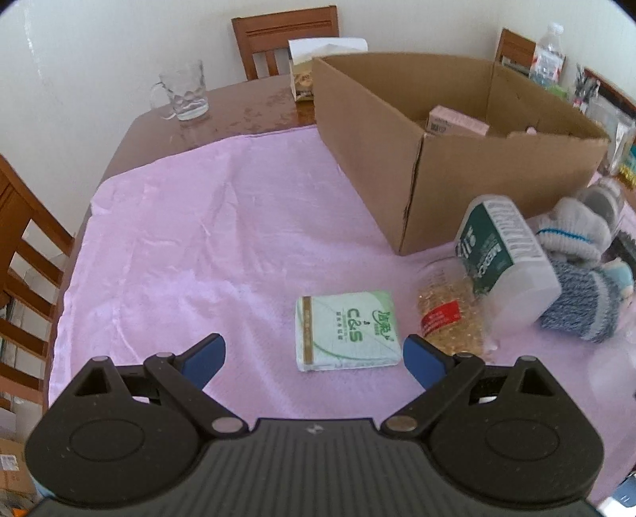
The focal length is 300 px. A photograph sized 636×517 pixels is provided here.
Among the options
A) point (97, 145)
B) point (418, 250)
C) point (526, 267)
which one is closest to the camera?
point (526, 267)

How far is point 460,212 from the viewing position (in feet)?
0.652

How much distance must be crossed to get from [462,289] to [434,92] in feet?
1.034

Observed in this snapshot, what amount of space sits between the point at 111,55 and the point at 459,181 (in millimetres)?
1200

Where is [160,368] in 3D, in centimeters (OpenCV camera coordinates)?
(-5.1, 3.3, 8.5)

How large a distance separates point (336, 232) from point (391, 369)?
12.0 cm

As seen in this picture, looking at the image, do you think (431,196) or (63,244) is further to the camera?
(63,244)

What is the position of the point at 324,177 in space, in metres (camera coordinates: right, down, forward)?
(0.010, -0.092, 0.293)

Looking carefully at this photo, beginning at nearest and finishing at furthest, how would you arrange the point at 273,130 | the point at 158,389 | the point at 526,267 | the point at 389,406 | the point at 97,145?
1. the point at 158,389
2. the point at 526,267
3. the point at 389,406
4. the point at 273,130
5. the point at 97,145

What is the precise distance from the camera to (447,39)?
95.7 centimetres

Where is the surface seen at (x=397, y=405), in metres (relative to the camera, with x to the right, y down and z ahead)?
(0.050, 0.083, 0.160)

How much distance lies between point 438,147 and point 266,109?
36.6 cm

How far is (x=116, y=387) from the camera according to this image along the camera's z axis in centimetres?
6.7

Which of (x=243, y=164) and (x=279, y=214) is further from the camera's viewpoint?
(x=243, y=164)

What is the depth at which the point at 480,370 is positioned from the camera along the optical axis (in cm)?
8.1

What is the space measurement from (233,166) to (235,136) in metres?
0.091

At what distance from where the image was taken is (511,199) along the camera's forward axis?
0.199m

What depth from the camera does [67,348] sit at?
184mm

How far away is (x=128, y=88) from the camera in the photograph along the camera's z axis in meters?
0.799

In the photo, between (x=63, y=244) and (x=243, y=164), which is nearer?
(x=243, y=164)

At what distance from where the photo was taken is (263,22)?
754mm

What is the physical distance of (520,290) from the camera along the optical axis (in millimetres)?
135

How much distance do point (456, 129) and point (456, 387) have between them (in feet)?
1.144
